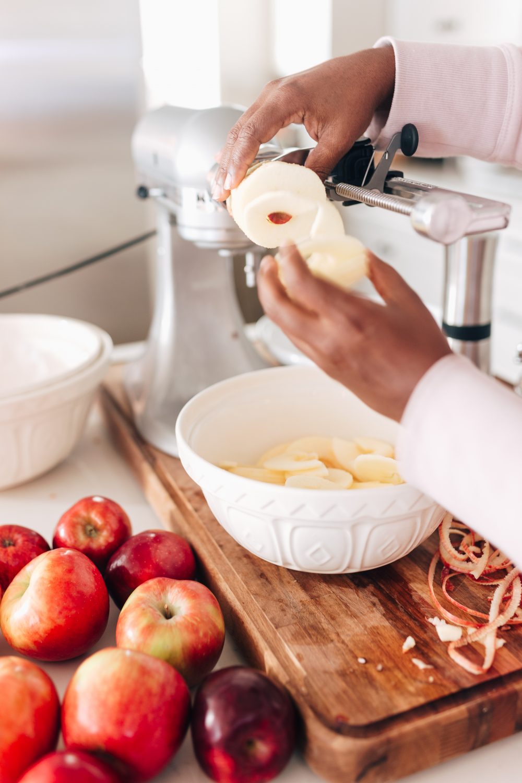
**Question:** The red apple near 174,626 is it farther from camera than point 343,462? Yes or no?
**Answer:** no

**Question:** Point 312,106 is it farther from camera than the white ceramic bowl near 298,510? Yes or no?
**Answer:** yes

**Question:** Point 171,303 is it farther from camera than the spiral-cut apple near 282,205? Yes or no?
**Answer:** yes

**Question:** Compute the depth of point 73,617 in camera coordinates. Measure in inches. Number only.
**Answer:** 32.2

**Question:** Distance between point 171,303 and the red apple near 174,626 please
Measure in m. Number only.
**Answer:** 0.497

